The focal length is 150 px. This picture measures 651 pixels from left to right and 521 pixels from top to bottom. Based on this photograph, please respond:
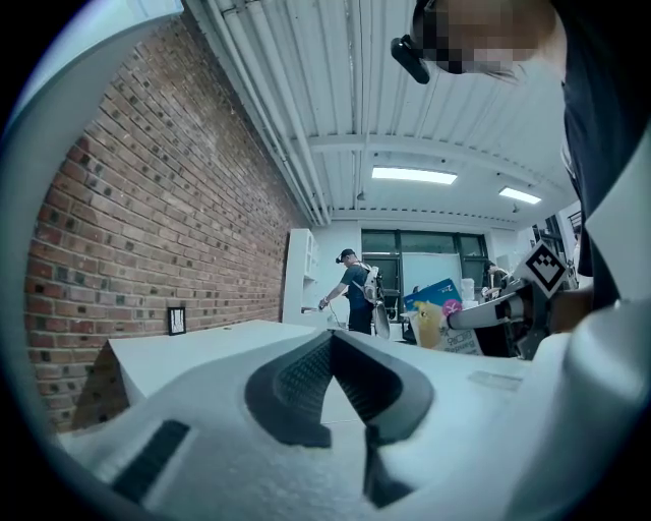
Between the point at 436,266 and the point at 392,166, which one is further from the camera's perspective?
the point at 436,266

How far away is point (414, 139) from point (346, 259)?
181.5cm

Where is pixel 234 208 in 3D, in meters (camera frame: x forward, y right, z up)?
(1.098, -0.778, 0.392)

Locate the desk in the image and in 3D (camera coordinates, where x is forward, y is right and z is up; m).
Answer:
(202,345), at (0.566, -0.631, -0.443)

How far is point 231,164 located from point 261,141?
24.70 inches

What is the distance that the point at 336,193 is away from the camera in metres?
2.948

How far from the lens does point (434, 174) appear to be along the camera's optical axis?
5.327ft

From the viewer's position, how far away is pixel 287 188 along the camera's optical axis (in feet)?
7.042

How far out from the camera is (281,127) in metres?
1.194

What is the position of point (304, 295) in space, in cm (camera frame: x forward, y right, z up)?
(263.1, -45.1, -69.5)

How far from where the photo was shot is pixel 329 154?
1.991 meters

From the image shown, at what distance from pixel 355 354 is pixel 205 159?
127.5 cm

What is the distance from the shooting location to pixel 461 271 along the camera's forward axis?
324.6cm

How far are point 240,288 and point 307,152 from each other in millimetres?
1582

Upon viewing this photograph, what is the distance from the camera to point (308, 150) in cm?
151.4

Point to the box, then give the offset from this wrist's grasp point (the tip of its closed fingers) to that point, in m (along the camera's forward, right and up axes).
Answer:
(438, 310), offset (0.084, 0.154, -0.029)

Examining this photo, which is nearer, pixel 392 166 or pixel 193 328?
pixel 193 328

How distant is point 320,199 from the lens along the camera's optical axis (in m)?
2.485

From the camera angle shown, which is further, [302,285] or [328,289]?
[328,289]
